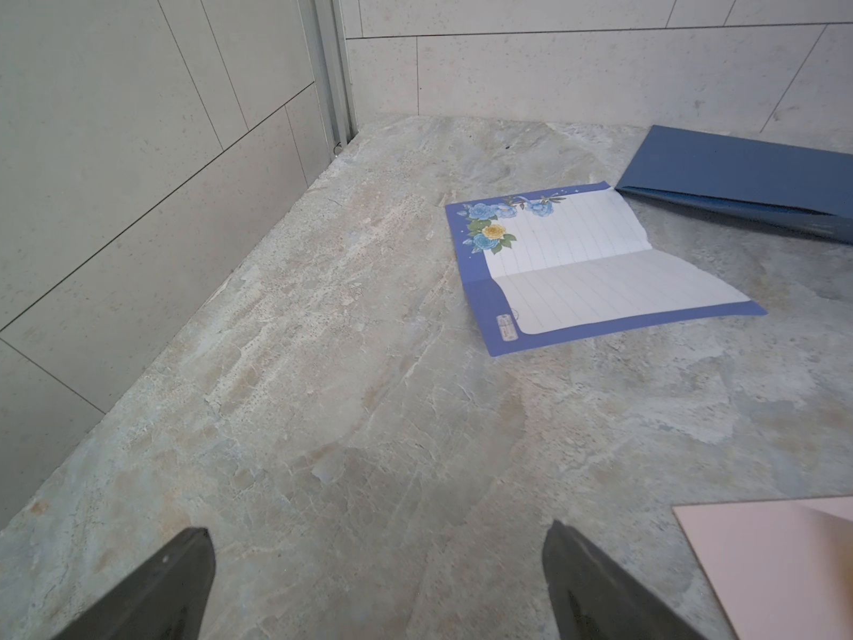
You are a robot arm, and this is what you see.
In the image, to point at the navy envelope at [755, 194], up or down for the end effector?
Up
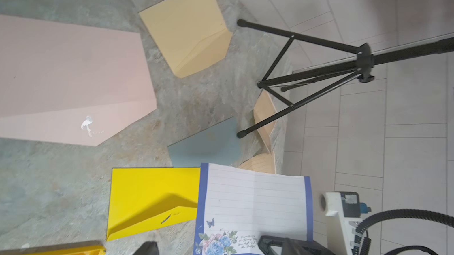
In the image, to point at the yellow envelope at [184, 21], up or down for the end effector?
Up
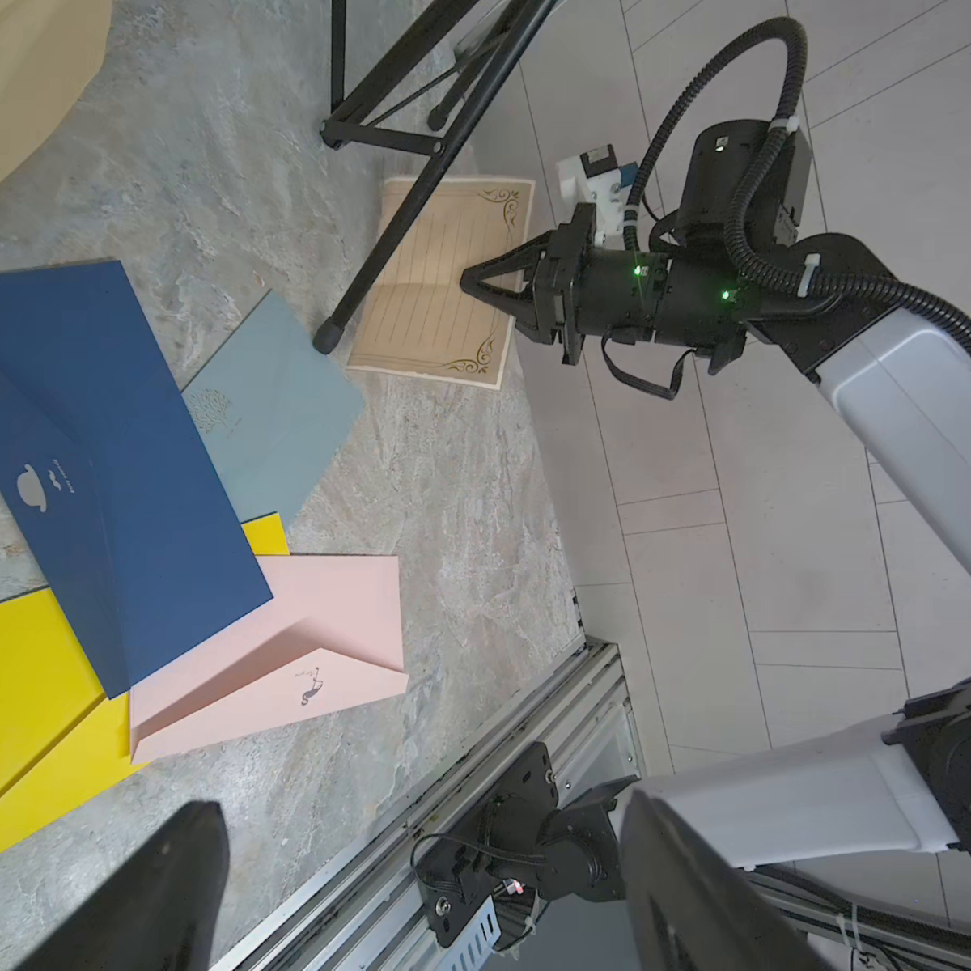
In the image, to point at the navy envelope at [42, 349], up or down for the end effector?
Up
